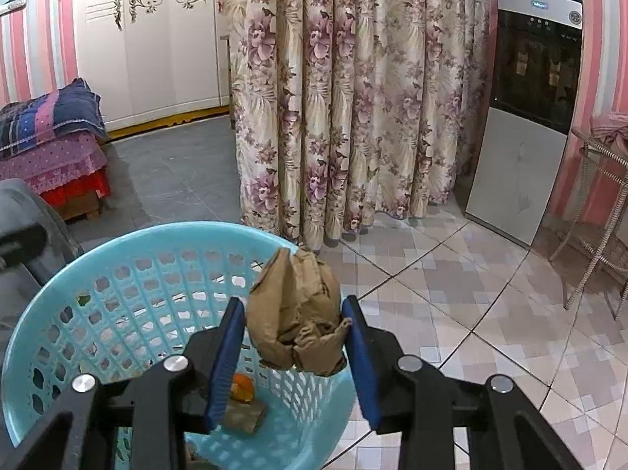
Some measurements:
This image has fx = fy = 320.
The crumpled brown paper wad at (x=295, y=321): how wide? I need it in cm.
3.2cm

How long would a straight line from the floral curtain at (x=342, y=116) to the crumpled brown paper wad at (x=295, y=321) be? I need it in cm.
77.9cm

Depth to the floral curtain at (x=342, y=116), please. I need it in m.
0.801m

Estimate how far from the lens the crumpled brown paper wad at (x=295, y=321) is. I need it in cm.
10.0cm

